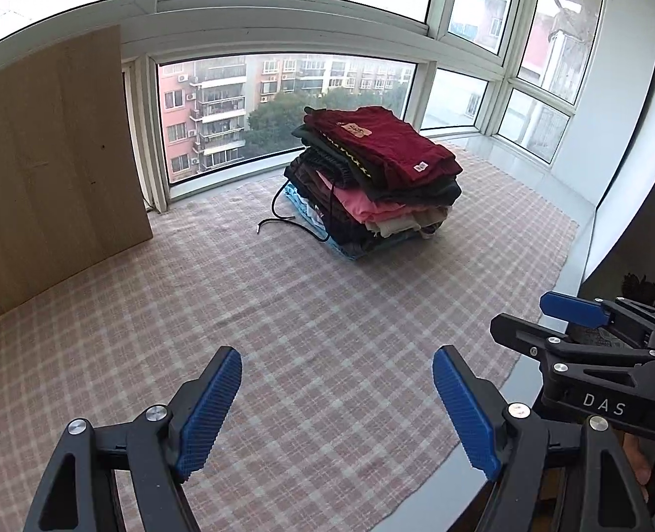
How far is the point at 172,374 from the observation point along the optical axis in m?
0.345

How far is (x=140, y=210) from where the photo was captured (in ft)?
1.557

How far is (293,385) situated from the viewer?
1.197ft

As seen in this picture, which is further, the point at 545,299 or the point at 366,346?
the point at 366,346

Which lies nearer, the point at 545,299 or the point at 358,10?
the point at 545,299

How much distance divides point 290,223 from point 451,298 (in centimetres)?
33.5

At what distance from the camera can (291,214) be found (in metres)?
0.618

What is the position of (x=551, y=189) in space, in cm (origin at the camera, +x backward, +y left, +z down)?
(-103.9, -97.0, -33.7)

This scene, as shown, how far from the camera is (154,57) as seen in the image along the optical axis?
38.2 centimetres

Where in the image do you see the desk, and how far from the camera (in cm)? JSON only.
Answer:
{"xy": [531, 382], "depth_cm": 39.2}

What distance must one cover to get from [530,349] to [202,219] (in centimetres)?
58.6

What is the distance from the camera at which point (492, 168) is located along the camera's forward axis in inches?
40.81

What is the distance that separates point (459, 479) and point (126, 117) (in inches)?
27.93

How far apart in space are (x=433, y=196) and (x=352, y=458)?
16.62 inches

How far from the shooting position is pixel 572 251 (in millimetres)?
708

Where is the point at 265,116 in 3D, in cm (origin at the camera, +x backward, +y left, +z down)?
(-67.5, 15.5, -36.5)

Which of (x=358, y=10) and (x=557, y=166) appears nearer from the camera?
(x=358, y=10)

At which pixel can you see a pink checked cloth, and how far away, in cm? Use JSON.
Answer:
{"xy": [243, 318], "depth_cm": 42.7}

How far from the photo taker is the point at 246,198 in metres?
0.643

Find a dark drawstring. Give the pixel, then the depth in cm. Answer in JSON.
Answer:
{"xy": [287, 218], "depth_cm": 60.7}
